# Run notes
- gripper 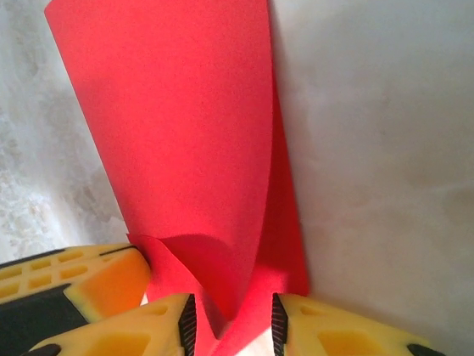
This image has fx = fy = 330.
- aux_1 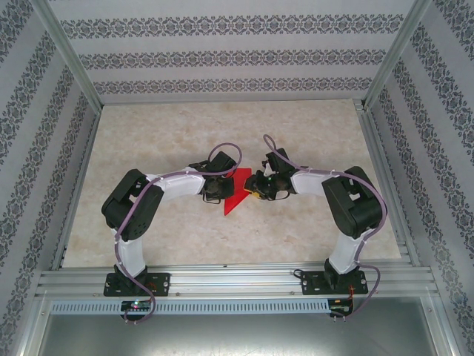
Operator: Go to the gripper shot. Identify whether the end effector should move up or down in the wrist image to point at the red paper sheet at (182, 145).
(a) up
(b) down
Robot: a
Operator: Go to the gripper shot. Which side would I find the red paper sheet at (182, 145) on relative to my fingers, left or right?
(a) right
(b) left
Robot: b
